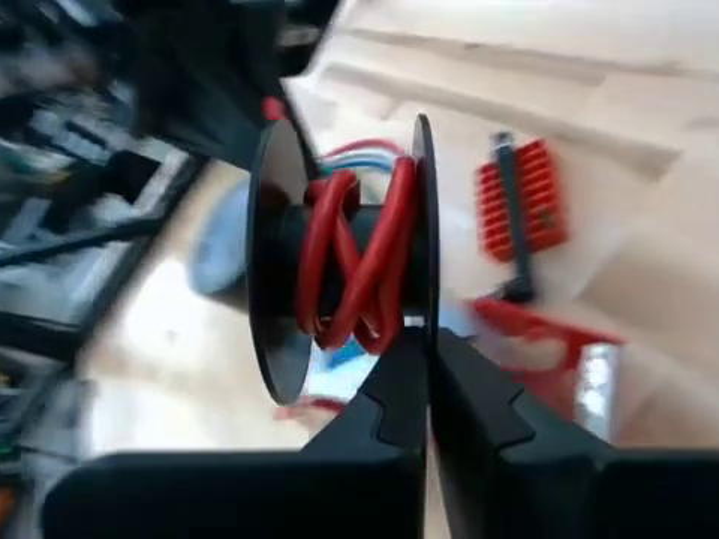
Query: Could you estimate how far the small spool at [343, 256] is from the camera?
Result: about 4.2 inches
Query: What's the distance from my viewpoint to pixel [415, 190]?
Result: about 4.3 inches
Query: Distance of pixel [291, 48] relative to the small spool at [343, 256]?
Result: about 8.2 inches
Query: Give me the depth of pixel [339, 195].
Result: about 4.4 inches
